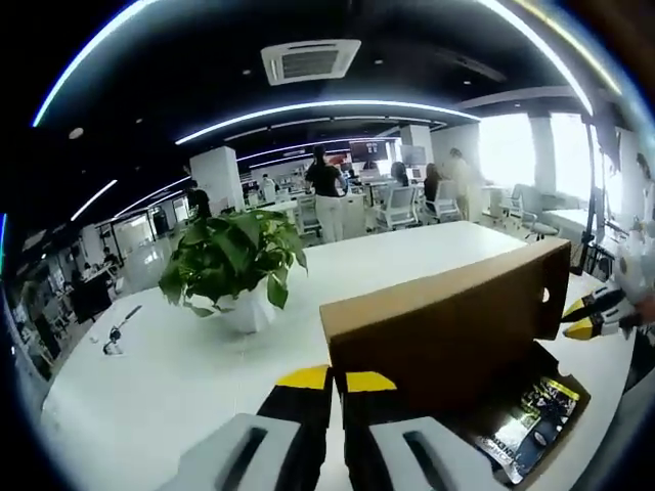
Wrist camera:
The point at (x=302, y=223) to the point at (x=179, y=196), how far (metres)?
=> 4.16
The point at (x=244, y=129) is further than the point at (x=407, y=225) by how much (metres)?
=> 1.07
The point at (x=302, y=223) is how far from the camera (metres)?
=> 3.04
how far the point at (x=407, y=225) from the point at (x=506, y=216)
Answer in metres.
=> 2.41
